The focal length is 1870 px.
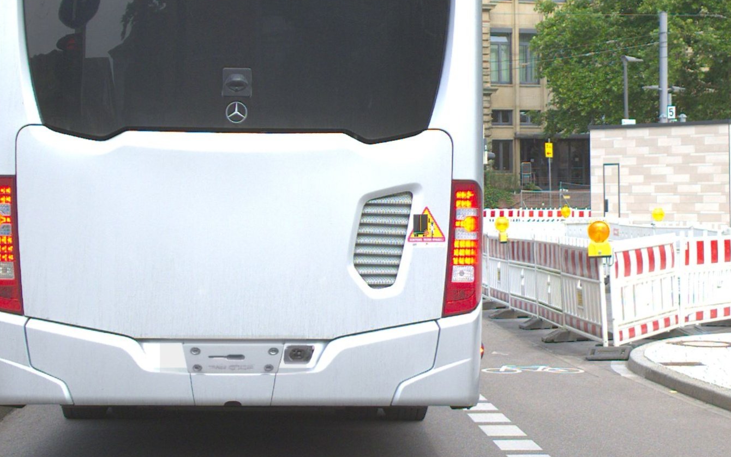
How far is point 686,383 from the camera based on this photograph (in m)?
14.9

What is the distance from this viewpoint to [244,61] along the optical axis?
9.14 metres

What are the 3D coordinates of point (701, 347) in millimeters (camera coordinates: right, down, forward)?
(3218, 1134, 17829)

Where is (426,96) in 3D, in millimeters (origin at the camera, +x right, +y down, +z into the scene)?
(303, -649, 9201)

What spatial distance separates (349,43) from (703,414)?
519cm

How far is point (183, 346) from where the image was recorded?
30.1 feet

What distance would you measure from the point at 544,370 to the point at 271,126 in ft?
25.5

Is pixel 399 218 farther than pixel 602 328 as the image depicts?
No

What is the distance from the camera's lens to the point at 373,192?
9.17 meters

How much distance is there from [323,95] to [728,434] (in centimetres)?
425

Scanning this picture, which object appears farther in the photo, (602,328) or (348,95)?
(602,328)

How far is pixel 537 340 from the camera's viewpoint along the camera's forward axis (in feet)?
65.9

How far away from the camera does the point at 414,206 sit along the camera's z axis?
30.3 ft

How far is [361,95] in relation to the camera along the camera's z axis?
9157 mm

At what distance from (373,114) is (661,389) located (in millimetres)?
6397

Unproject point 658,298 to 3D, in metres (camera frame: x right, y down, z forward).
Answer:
(2.88, 0.68, 18.33)

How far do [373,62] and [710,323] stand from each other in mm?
11258

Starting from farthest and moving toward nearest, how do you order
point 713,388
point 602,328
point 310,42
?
point 602,328
point 713,388
point 310,42

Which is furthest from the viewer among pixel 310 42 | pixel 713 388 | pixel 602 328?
pixel 602 328

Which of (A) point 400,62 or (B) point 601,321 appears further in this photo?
(B) point 601,321

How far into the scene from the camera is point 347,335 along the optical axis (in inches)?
361

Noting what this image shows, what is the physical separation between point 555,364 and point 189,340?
27.6 ft

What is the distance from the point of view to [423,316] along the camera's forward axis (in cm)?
921
